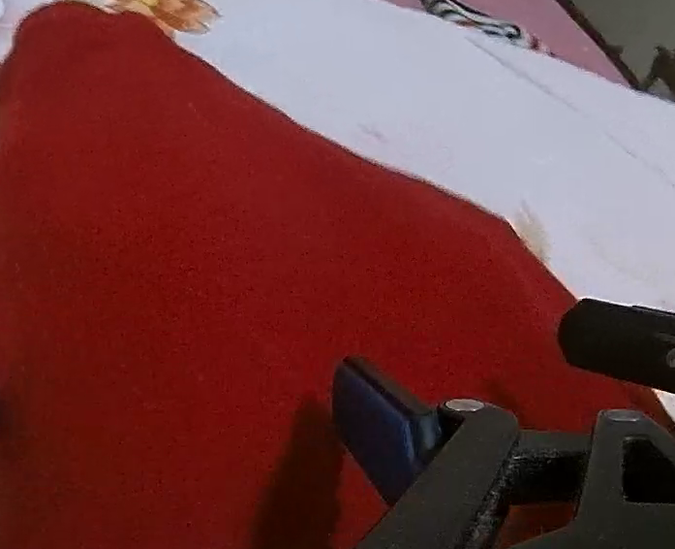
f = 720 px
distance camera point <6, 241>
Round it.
About 7 inches.
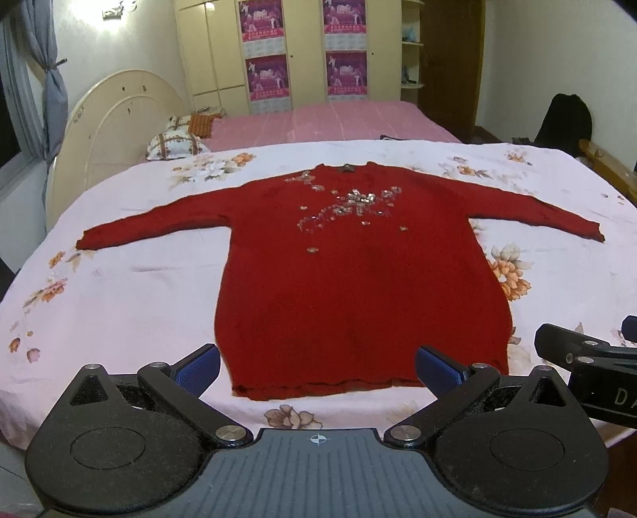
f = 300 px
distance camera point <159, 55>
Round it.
About 65 inches.
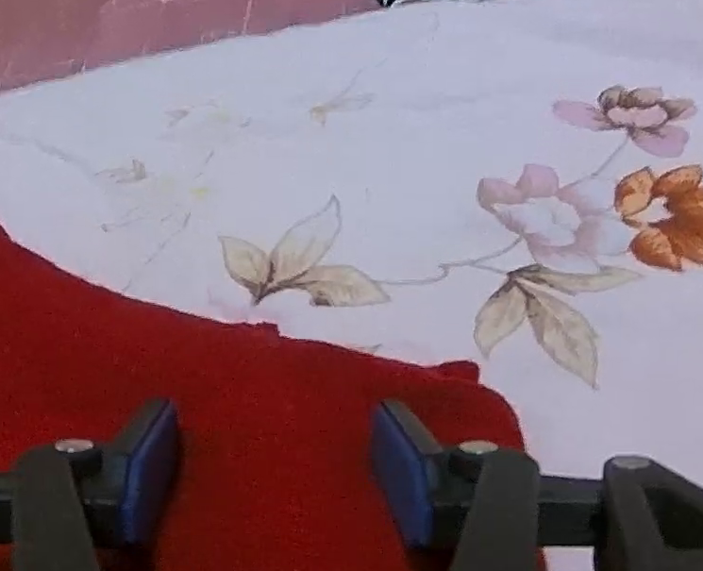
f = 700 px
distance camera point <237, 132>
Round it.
About 12 inches.
